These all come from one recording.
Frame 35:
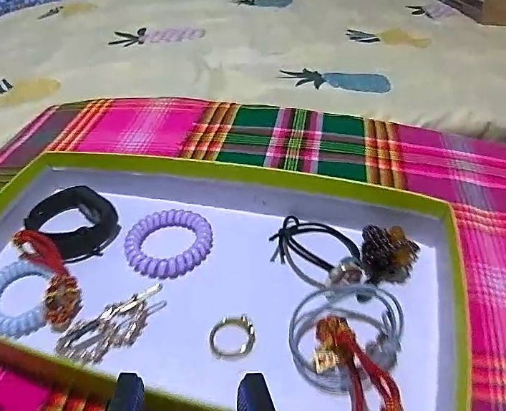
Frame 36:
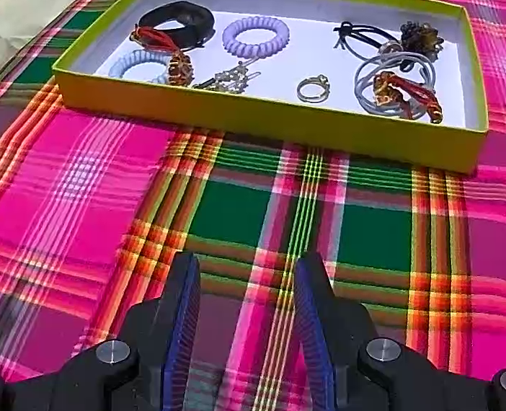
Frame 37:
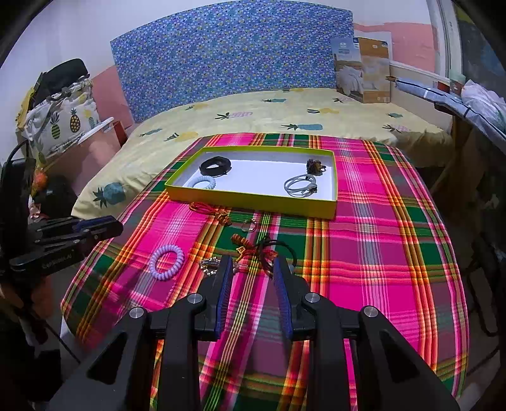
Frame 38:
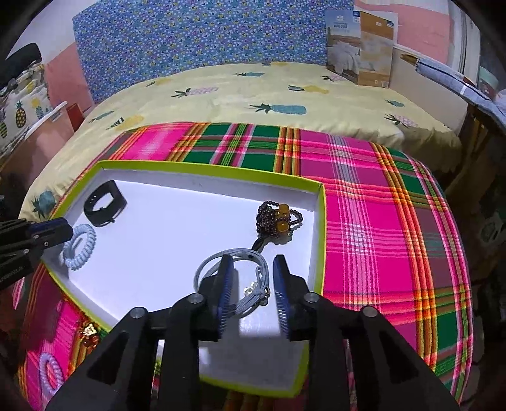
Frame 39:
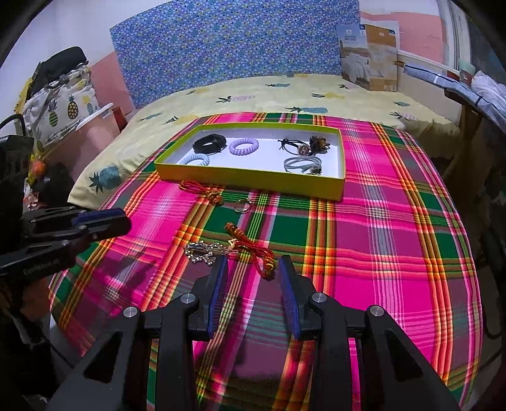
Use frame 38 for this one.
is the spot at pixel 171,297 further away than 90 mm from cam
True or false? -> true
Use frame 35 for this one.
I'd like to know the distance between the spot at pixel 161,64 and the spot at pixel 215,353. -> 621 mm
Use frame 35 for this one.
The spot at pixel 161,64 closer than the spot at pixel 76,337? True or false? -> false
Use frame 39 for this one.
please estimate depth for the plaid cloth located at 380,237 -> 177 mm
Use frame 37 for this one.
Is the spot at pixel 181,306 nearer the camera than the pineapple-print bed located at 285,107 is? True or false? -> true
